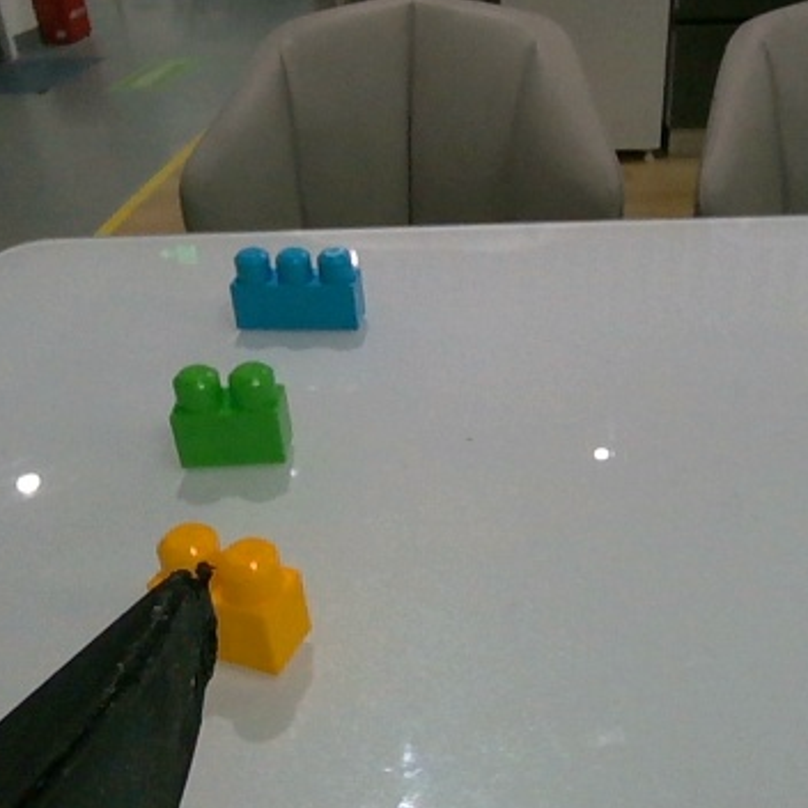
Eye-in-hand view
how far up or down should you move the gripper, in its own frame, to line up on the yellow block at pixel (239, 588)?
Down by 215mm
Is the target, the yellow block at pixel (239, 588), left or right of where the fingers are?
left
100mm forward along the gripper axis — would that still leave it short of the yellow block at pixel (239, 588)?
Yes
